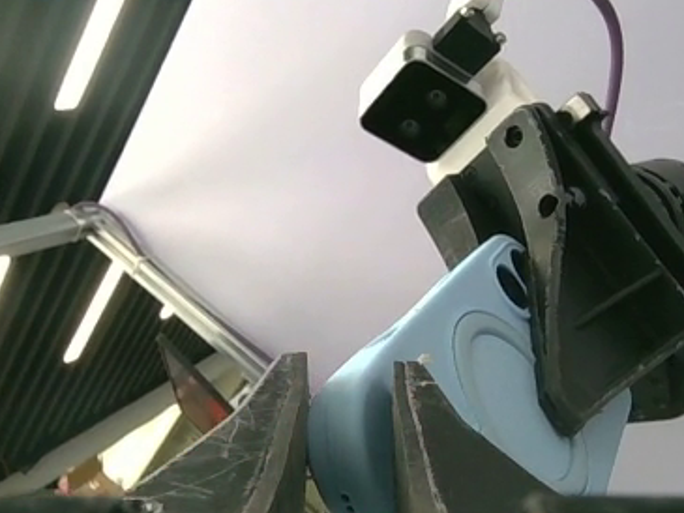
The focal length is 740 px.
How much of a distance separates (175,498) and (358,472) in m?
0.062

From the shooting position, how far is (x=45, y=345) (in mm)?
3867

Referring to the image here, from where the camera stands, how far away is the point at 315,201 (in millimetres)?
919

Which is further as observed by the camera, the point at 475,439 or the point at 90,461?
the point at 90,461

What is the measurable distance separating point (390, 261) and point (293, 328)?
0.576 feet

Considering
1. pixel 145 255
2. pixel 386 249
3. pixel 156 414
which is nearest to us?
pixel 386 249

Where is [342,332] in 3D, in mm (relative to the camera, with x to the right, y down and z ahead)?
(1, 99, 952)

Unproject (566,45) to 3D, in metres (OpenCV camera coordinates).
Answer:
(0.233, -0.218, 0.758)

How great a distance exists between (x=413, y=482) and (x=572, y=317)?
0.157 meters

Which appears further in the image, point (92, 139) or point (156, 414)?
point (156, 414)

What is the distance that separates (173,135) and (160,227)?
0.132m

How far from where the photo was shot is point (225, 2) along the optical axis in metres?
0.899

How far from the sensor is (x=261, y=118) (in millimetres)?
921

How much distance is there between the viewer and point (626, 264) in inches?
9.90

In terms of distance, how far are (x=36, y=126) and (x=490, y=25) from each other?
9.249ft

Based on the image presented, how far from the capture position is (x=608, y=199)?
0.259 metres

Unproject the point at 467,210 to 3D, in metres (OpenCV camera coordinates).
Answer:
(0.048, -0.017, 0.278)

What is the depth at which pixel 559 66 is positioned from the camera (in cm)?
76.7

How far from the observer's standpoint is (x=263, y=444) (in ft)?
0.312

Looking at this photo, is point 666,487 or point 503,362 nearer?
point 503,362

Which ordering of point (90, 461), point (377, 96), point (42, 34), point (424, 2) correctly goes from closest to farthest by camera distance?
point (377, 96), point (424, 2), point (42, 34), point (90, 461)

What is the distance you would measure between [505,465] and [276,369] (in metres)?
0.055

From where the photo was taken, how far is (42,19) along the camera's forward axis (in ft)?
8.172
